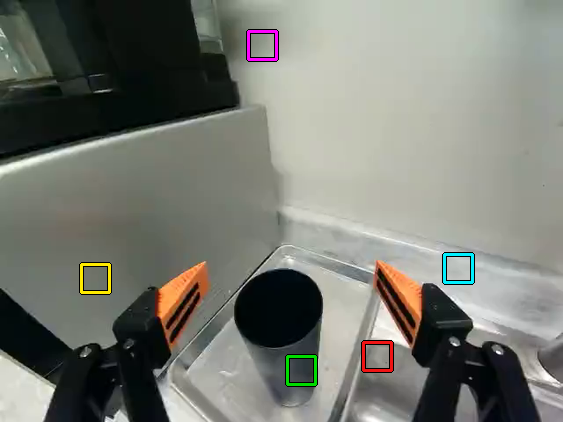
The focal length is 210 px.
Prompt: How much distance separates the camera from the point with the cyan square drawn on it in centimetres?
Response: 35.8 centimetres

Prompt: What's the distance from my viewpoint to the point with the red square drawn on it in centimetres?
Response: 32.9 centimetres

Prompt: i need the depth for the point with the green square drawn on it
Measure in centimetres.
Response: 21.3 centimetres

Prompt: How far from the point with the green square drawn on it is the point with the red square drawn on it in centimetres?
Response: 18.3 centimetres

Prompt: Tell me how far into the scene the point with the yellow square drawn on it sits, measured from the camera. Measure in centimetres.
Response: 19.4 centimetres

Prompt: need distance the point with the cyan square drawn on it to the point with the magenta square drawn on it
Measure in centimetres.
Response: 51.5 centimetres

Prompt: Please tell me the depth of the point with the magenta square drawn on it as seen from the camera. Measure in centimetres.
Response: 36.2 centimetres

